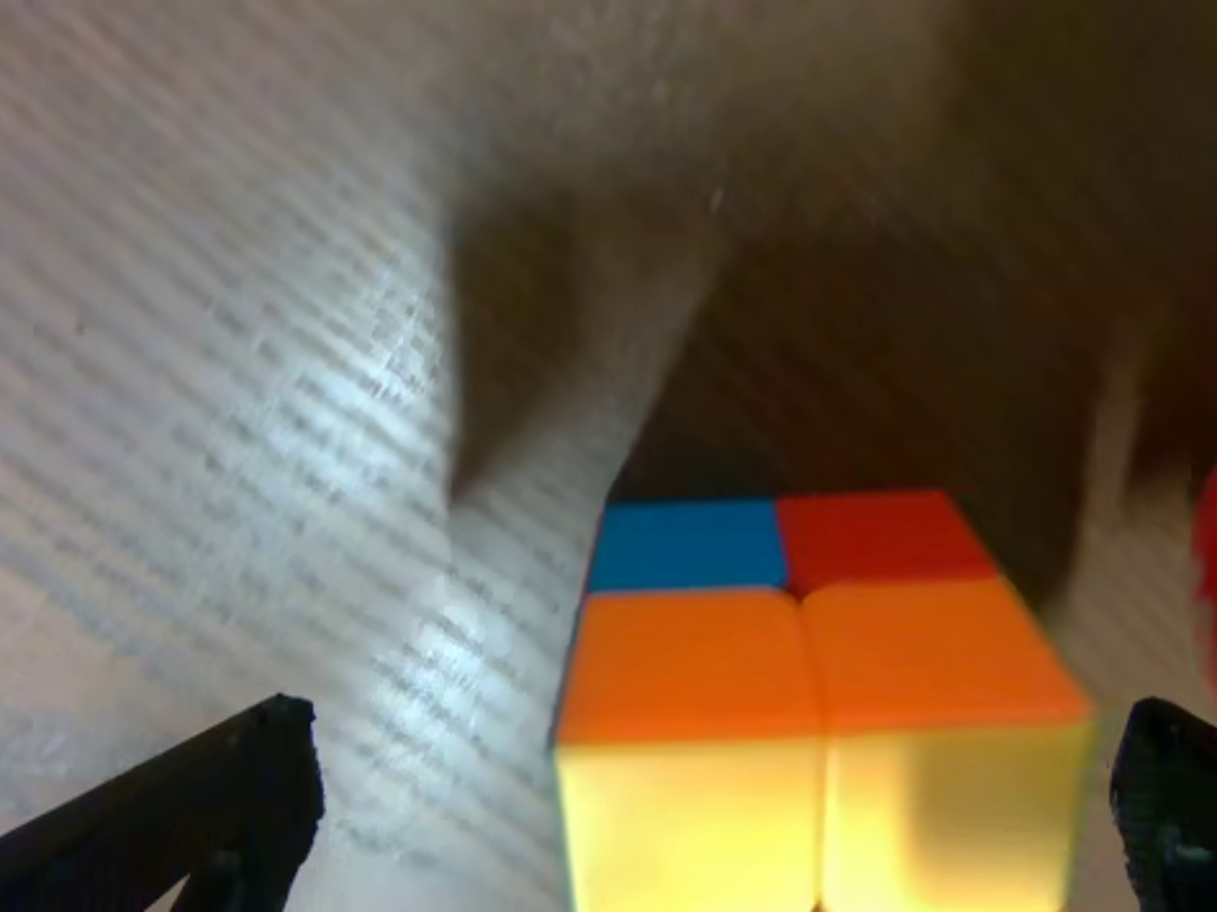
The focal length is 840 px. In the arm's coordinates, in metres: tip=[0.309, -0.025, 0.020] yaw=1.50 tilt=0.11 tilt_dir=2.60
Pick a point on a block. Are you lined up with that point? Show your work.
Block: at (958, 715)
Spot straight below the gripper: (695, 746)
Error right in the picture ≈ 0.023 m
Error up in the picture ≈ 0.016 m
Picture right, in the arm's axes = (cos(yaw), sin(yaw)) = (cos(1.50), sin(1.50)) = (0.071, 0.997)
Picture up, in the arm's axes = (-sin(yaw), cos(yaw)) = (-0.997, 0.071)
Move = error right * picture right + error up * picture up = 0.023 * (0.071, 0.997) + 0.016 * (-0.997, 0.071) = (-0.014, 0.024) m
Goal = tip + move = (0.309, -0.025) + (-0.014, 0.024) = (0.295, -0.001) m
Length of the move = sqrt((-0.014)^2 + 0.024^2) = 0.028 m
Lined up (within 0.02 m)? 0.028 >= 0.02, so no
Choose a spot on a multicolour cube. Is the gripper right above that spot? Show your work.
Multicolour cube: at (828, 715)
Spot straight below the gripper: (695, 746)
Error right in the picture ≈ 0.012 m
Error up in the picture ≈ 0.016 m
Picture right, in the arm's axes = (cos(yaw), sin(yaw)) = (cos(1.50), sin(1.50)) = (0.071, 0.997)
Picture up, in the arm's axes = (-sin(yaw), cos(yaw)) = (-0.997, 0.071)
Move = error right * picture right + error up * picture up = 0.012 * (0.071, 0.997) + 0.016 * (-0.997, 0.071) = (-0.015, 0.013) m
Goal = tip + move = (0.309, -0.025) + (-0.015, 0.013) = (0.294, -0.012) m
Length of the move = sqrt((-0.015)^2 + 0.013^2) = 0.01985 m
Lined up (within 0.02 m)? 0.01985 < 0.02, so yes
